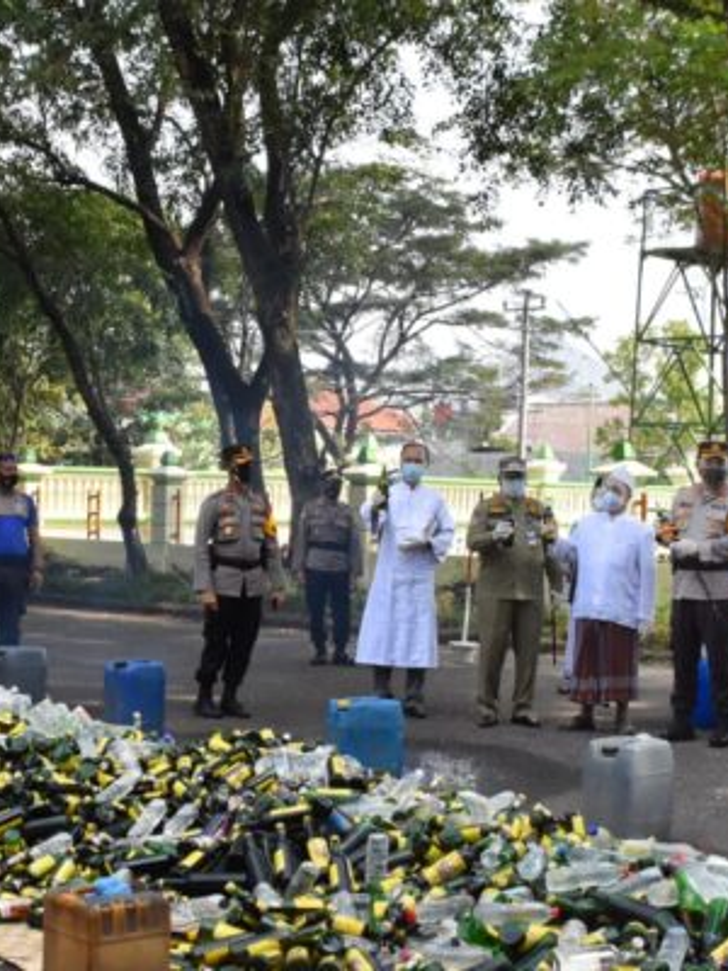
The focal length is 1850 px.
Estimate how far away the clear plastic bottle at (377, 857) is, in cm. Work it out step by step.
Opposite edges: (377, 832), (376, 882)
True span ~ 17.1 cm
Span in the image = sqrt((377 - 376)**2 + (882 - 832)**2) = 50 px
Distance from the camera = focal length * true span / span in the image = 1850 * 17.1 / 50 = 632.7 cm
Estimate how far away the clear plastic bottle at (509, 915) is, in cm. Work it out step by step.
Opposite edges: (473, 913), (555, 912)
True span ~ 25.7 cm
Span in the image = sqrt((555 - 473)**2 + (913 - 912)**2) = 82 px
Distance from the camera = focal length * true span / span in the image = 1850 * 25.7 / 82 = 579.8 cm
